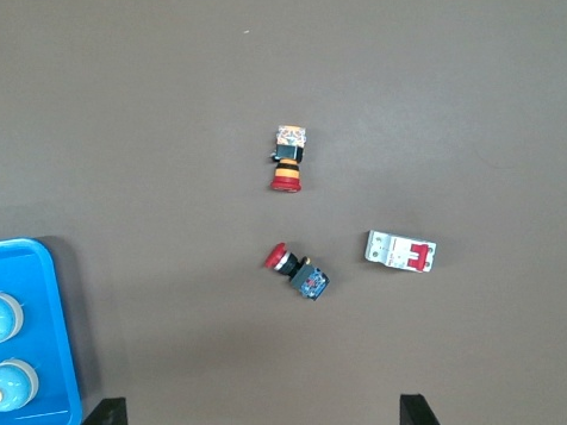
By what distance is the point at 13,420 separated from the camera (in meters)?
0.59

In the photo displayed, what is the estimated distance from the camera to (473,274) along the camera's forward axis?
58.9 cm

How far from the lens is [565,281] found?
0.59 metres

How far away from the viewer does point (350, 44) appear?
58.2 centimetres

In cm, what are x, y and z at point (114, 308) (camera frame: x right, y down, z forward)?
(-22.0, 12.7, 60.1)

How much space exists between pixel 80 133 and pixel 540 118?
583mm

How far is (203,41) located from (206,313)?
1.135 ft

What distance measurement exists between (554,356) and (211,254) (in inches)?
18.64

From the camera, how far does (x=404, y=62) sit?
582 mm

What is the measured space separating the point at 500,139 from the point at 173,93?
41.8 centimetres

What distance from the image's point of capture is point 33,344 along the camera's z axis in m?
0.60

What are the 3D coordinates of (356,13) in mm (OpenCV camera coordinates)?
(91, -246, 581)

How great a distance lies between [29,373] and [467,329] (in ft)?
1.88

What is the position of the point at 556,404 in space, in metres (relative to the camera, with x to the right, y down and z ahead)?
(0.367, 0.258, 0.593)

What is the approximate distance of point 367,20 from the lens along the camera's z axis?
58.1 cm

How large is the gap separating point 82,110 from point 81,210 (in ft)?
0.41

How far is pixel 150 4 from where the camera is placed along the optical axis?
0.59 meters

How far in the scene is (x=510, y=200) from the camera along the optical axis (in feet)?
1.92
